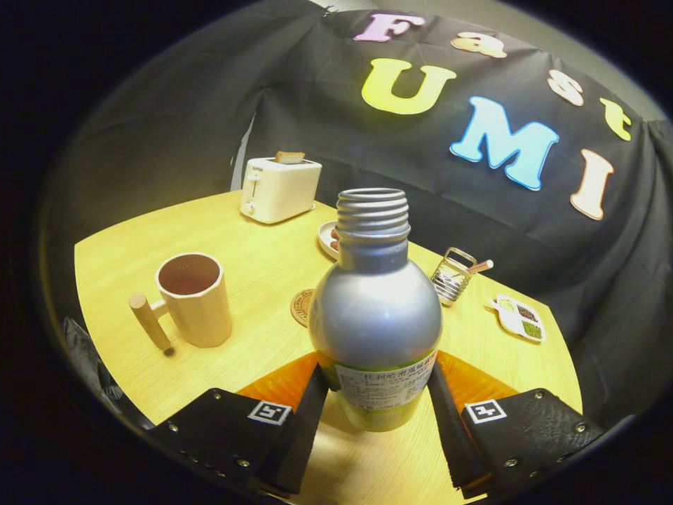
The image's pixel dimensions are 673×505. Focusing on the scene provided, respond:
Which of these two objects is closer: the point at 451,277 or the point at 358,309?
the point at 358,309

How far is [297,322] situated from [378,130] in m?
0.737

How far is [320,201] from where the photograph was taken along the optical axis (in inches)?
35.08

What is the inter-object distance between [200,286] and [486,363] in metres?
0.449

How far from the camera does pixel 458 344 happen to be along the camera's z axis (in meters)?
0.309

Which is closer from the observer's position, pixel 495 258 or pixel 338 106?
pixel 495 258

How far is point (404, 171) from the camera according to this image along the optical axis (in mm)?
698

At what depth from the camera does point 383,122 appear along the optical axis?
0.669 meters

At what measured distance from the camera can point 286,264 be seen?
17.22 inches

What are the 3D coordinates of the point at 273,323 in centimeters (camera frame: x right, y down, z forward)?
(-9.1, 11.0, 29.5)

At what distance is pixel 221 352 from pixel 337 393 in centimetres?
19.7

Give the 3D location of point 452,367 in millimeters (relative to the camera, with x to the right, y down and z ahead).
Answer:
(61, 73, 100)

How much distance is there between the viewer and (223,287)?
8.57 inches

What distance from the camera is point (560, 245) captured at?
1.602 ft

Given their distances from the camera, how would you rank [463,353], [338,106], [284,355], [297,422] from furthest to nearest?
1. [338,106]
2. [463,353]
3. [284,355]
4. [297,422]

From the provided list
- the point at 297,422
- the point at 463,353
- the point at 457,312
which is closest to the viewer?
the point at 297,422

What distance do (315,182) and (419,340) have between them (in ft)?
2.123

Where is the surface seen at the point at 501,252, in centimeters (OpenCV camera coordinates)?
(53.8, -0.7, 61.5)

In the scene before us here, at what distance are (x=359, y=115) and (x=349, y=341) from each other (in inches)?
34.31

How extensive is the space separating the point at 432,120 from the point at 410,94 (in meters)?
0.147

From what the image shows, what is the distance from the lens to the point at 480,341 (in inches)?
12.49

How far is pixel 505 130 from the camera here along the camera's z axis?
47.5 centimetres
